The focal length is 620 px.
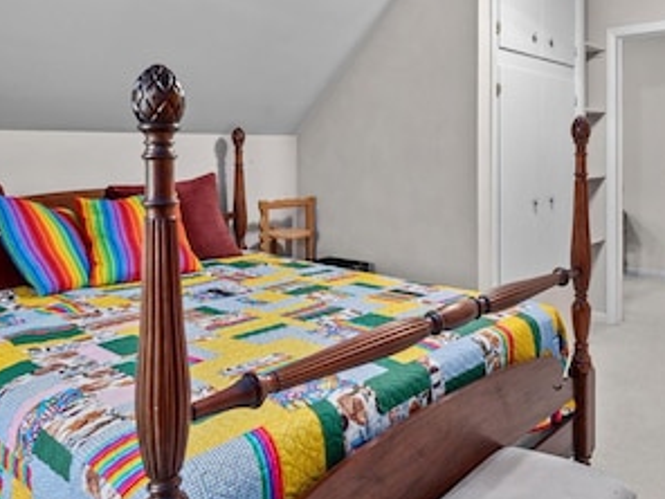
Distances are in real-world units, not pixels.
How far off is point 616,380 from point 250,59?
2.59 metres

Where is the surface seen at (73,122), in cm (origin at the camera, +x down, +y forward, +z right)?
(-65, 338, -123)

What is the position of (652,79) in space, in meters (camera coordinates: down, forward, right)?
(-1.61, 5.28, 3.05)

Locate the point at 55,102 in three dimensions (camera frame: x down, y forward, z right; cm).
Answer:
(-71, 321, -125)

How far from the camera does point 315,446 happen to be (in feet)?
4.35

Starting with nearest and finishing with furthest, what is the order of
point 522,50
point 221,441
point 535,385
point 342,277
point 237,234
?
point 221,441 → point 535,385 → point 342,277 → point 522,50 → point 237,234

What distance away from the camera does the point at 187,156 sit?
3781mm

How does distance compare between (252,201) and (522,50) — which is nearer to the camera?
(522,50)

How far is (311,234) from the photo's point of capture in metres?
4.07

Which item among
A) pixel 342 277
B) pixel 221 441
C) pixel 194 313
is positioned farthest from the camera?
pixel 342 277

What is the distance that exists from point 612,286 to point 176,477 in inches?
144

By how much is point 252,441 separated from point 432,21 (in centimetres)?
262

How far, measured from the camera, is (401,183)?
3506 millimetres

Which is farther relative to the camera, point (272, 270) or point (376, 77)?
point (376, 77)

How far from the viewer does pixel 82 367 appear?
1782 millimetres

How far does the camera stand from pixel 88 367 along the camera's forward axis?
178 centimetres

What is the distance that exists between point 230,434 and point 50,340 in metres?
0.97

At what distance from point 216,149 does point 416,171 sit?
1.24 meters

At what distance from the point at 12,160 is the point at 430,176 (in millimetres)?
1976

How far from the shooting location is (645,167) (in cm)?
548

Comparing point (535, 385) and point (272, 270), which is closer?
point (535, 385)

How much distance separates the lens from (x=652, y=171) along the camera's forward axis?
543cm

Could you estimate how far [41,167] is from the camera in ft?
11.0
